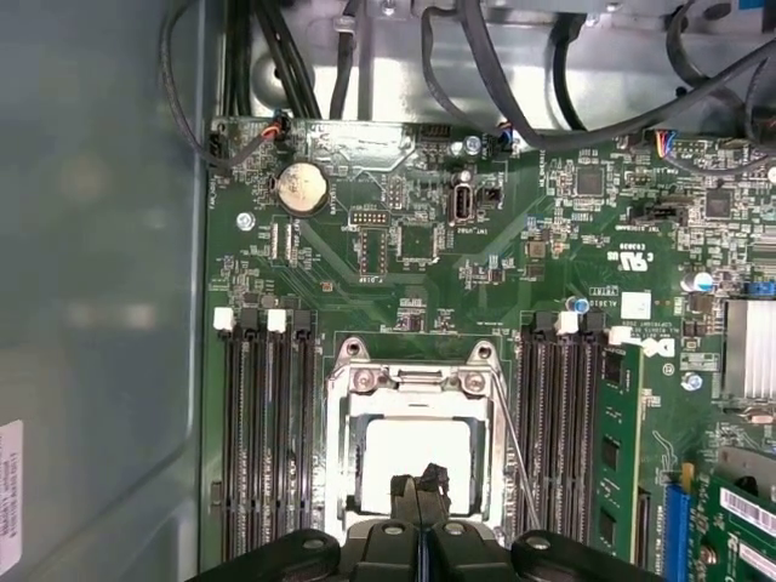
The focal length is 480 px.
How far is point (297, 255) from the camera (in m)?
0.20
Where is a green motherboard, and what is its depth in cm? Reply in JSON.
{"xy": [424, 243], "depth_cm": 20.7}
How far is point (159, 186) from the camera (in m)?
0.16
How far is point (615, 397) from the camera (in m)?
0.19
